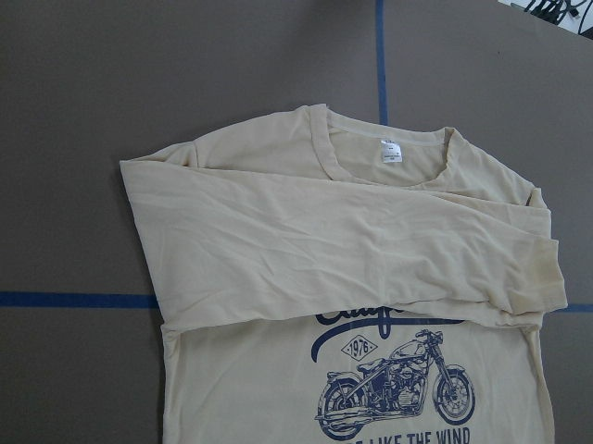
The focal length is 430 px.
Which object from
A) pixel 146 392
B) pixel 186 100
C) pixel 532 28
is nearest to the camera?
pixel 146 392

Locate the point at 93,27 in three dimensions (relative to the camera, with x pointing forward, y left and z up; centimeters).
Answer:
(34.5, 16.4, 15.9)

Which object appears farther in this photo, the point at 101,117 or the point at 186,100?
the point at 186,100

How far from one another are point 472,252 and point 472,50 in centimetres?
25.6

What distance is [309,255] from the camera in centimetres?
37.8

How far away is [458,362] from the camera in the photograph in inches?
16.97

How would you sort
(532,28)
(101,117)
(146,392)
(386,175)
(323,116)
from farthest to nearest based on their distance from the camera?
1. (532,28)
2. (386,175)
3. (323,116)
4. (101,117)
5. (146,392)

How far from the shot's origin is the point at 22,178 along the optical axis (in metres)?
0.304

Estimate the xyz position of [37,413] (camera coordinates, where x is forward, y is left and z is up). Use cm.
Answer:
(28.1, 17.0, -12.4)

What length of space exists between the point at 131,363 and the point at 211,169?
0.162 m

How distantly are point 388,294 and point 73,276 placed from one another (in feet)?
0.869

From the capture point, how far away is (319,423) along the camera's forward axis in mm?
359

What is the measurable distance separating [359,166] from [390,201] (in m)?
0.046

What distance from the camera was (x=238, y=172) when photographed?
1.218 ft

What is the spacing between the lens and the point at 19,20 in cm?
32.3

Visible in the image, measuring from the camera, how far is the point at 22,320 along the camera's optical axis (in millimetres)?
288

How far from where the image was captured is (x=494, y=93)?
0.532 metres

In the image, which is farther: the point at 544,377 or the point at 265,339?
the point at 544,377

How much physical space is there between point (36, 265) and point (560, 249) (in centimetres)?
55.6

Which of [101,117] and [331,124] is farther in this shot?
[331,124]

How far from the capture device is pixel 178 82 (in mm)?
366

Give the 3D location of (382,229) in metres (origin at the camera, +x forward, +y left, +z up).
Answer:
(0.418, -0.083, -0.005)

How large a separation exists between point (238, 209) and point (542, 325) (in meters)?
0.377
